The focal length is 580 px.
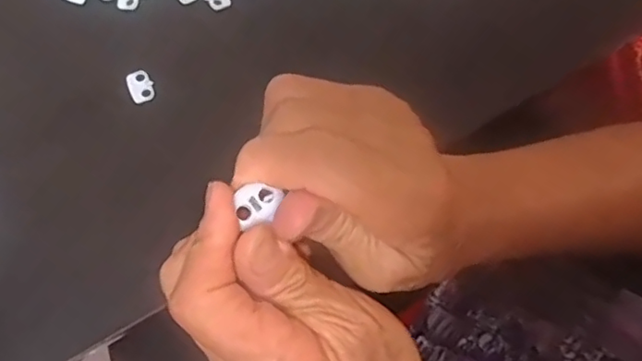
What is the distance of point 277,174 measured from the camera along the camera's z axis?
0.663 ft

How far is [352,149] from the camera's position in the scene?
199 mm

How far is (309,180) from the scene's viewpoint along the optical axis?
197mm

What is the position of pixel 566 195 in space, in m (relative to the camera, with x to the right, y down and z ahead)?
(0.107, 0.007, 0.283)

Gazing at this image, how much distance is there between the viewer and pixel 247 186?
0.210 m

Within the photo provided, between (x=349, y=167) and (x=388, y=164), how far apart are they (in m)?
0.014

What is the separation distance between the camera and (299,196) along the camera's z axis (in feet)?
0.651

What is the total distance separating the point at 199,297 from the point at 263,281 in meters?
0.026

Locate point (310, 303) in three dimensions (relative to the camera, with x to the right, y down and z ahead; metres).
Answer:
(-0.005, 0.043, 0.205)

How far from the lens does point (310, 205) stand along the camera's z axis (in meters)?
0.197

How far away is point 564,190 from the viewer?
28.3 cm

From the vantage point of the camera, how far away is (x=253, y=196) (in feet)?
0.689

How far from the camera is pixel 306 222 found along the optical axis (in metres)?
0.196

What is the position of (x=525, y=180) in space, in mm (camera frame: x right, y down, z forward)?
(88, 1, 278)
